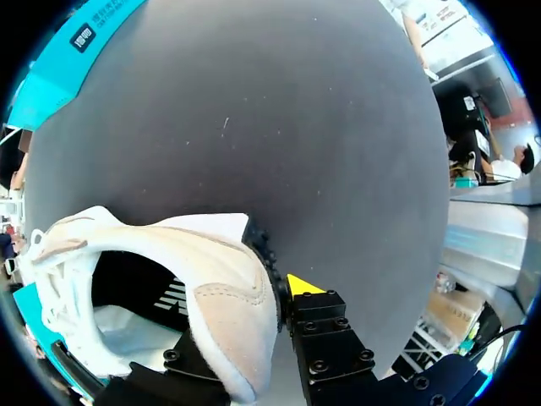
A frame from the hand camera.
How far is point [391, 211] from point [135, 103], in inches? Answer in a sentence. Measured point to point, point [391, 211] and point [135, 103] are 12.6 in apart.
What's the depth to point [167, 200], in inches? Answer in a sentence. From where the picture was taken, point [167, 200] is about 5.8 in away.
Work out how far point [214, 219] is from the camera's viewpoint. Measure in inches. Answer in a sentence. The distance from the camera to point [214, 219] comes out to 4.8 in.
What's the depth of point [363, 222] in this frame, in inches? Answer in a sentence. In this image, the depth of point [363, 222] is roughly 6.6 in.
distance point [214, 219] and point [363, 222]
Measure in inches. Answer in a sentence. The distance from point [214, 219] to point [363, 222] is 5.7 in.
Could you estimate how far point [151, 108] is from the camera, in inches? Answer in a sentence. The depth of point [151, 108] is 5.4 in.
